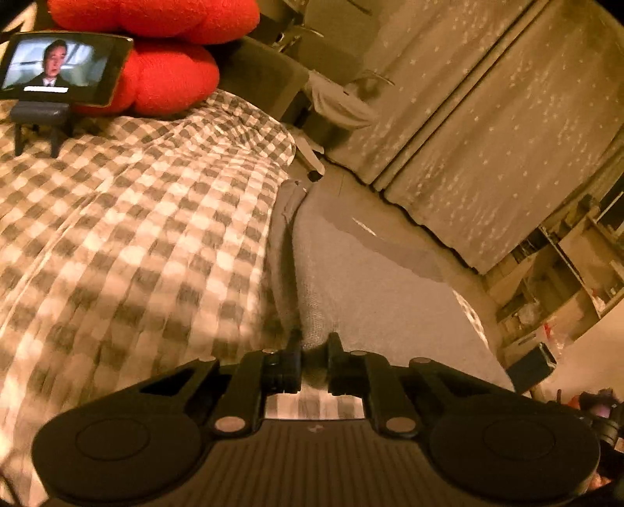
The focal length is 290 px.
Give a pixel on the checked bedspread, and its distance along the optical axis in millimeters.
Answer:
(137, 234), 195 millimeters

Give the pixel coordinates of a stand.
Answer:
(41, 114)

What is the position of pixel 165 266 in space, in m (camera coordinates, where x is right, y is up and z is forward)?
(-0.109, 0.003, 0.195)

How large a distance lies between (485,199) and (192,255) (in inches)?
83.47

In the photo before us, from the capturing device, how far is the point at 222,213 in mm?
266

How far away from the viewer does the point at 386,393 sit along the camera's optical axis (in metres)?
0.07

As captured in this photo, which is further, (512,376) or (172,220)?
(512,376)

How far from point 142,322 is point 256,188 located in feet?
0.70

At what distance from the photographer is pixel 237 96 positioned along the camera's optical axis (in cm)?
50.2

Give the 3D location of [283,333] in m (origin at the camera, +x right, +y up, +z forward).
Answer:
(-0.025, -0.050, 0.229)

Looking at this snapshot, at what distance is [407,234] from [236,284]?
5.784 ft

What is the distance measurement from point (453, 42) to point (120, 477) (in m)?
2.08

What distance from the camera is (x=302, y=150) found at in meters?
1.46

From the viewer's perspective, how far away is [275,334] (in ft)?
0.74

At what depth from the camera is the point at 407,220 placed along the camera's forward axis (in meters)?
2.01

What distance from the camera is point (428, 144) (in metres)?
1.64

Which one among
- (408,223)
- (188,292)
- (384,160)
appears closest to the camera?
(188,292)

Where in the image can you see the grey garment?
(374, 281)

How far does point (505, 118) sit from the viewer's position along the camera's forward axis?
4.659ft

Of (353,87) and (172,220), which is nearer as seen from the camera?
(172,220)
